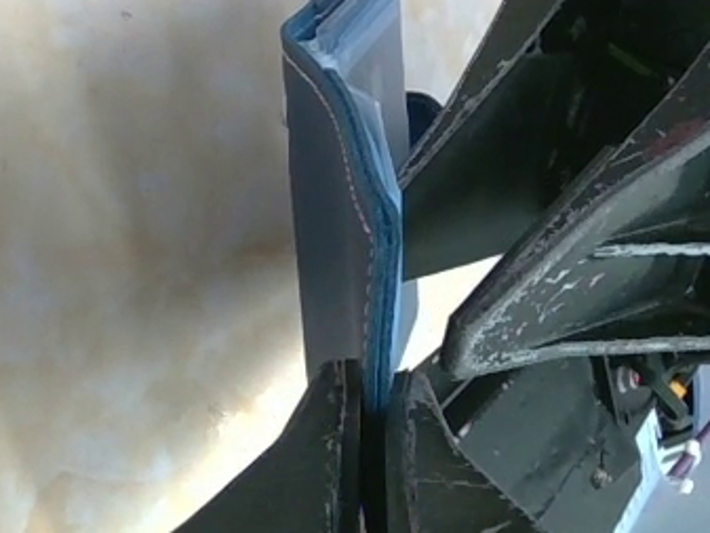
| the spot at (413, 159) z distance from camera | 19 cm |
| the spot at (104, 441) z distance from camera | 21 cm |
| the spot at (563, 512) z distance from camera | 40 cm |
